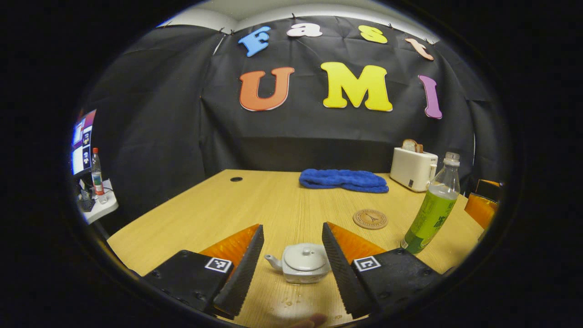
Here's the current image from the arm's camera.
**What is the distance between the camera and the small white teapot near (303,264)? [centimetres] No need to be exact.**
12

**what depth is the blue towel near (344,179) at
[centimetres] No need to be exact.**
48

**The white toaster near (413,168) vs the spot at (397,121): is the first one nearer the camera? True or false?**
true

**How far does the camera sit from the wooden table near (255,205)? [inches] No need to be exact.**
15

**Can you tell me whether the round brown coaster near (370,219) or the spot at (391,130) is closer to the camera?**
round brown coaster near (370,219)

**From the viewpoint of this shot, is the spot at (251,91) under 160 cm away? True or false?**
true

